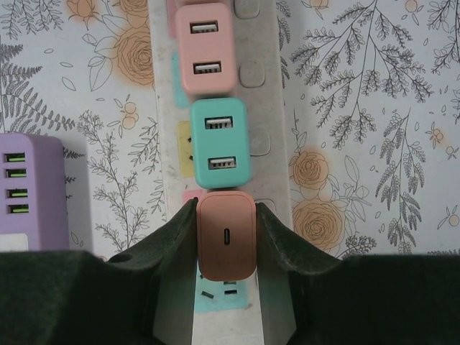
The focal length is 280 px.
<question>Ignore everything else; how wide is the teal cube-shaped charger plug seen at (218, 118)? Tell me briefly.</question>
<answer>Something like 1.0 in.</answer>
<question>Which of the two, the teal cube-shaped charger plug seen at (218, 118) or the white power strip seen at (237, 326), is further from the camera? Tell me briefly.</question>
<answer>Looks like the white power strip.</answer>
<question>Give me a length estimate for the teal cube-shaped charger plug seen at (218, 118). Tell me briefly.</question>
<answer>Probably 1.6 in.</answer>
